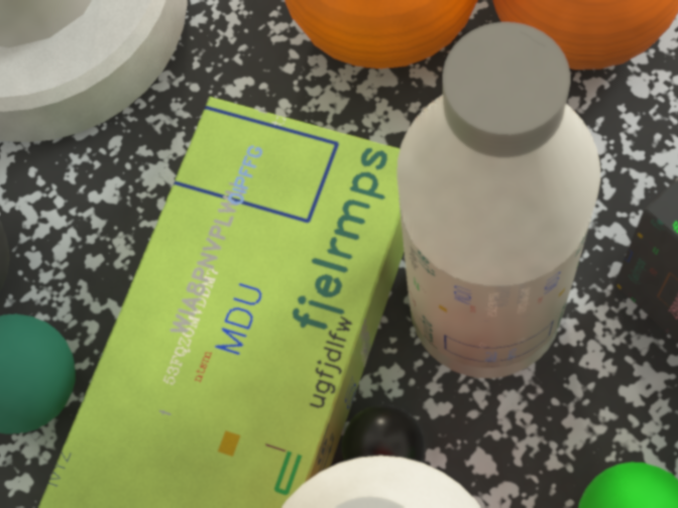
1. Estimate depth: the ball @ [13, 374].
0.415 m
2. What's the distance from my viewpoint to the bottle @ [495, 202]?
0.310 m
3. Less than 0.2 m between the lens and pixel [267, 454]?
No
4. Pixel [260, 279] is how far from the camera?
0.423 m
